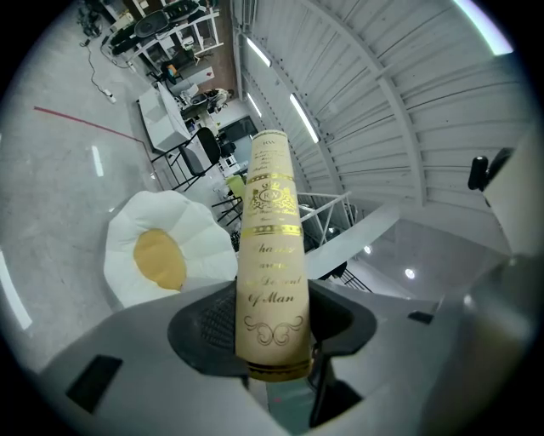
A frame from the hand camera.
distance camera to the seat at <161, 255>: 63.6 cm
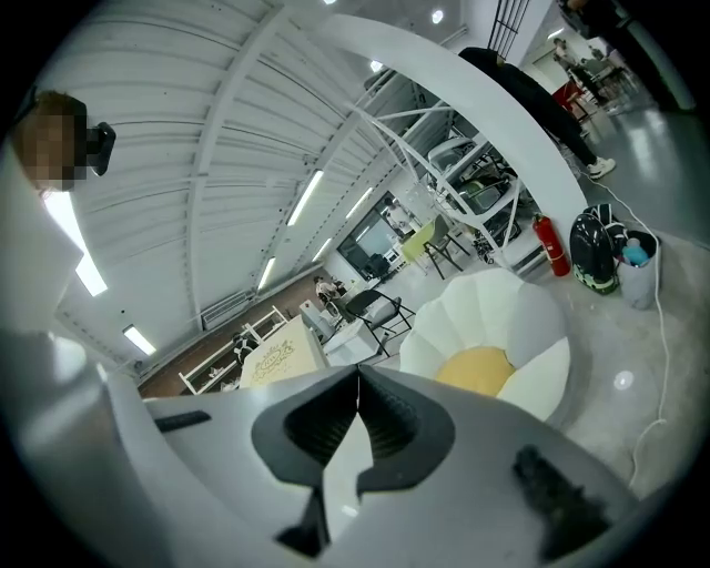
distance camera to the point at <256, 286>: 469.3 cm
